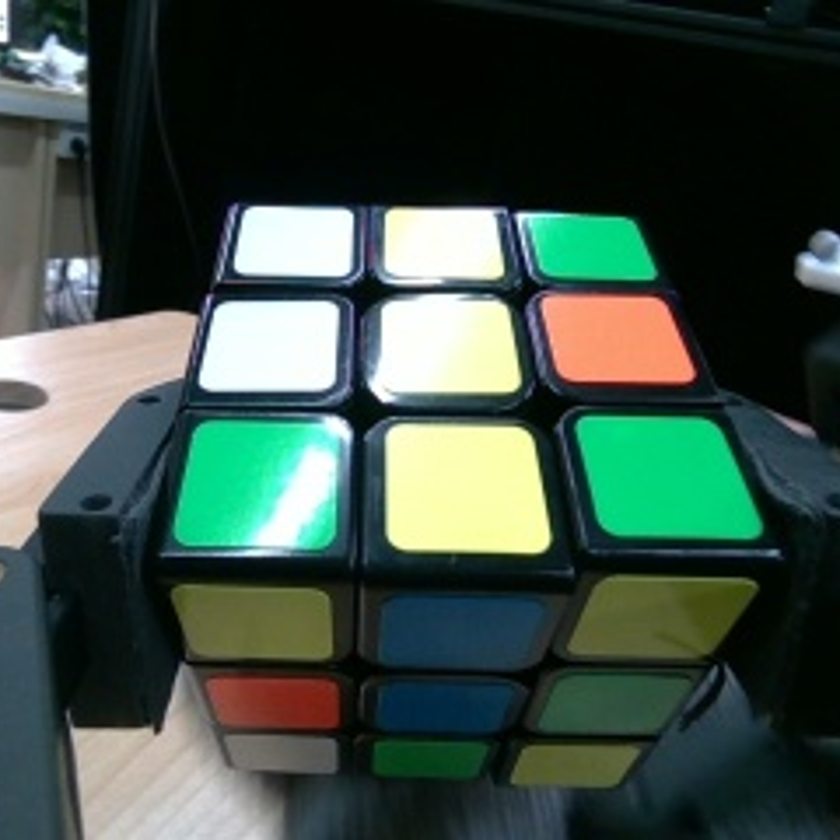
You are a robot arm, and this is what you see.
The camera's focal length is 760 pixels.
[request] For a two-finger grasp, how wide is the colour cube? I need it in centimetres.
[reply] 6.3
